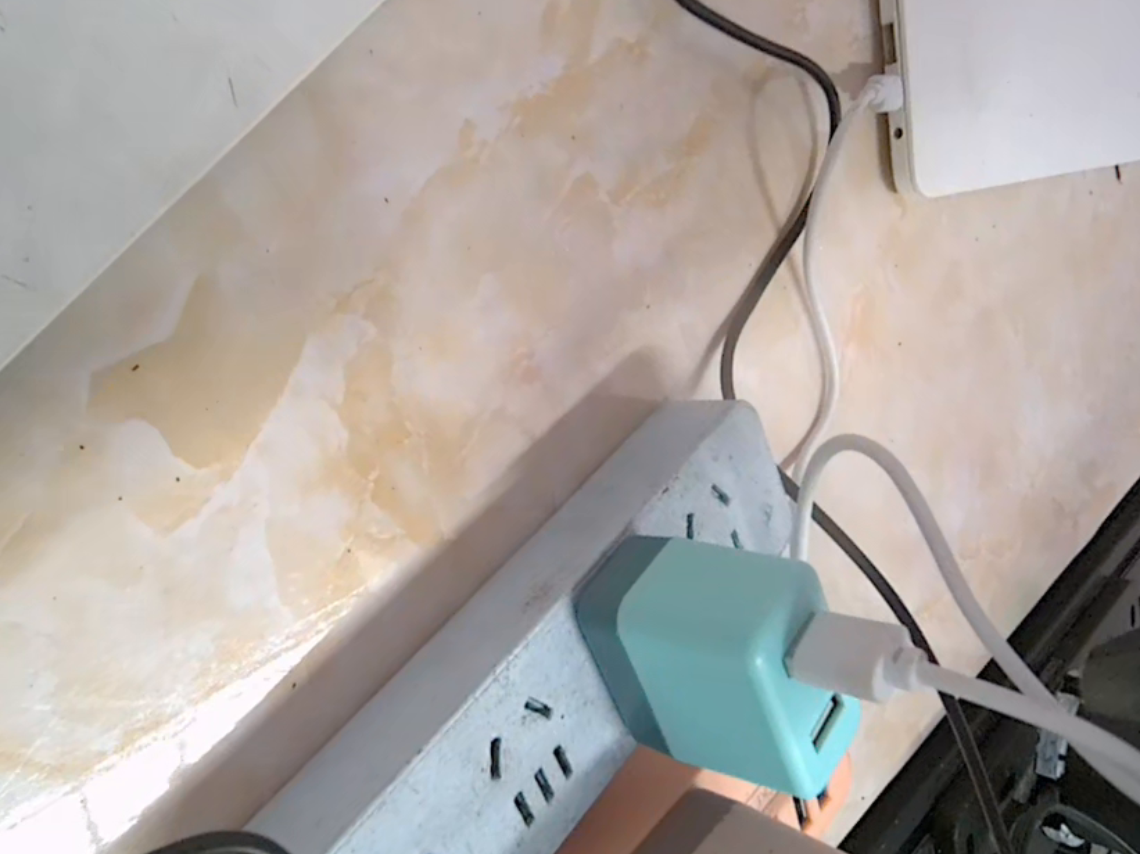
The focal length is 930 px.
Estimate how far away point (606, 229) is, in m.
0.24
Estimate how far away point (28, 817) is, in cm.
15.6
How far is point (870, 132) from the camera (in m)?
0.32
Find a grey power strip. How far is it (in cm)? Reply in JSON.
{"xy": [429, 811], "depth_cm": 17.6}
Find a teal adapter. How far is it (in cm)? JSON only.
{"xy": [696, 614], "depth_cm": 17.9}
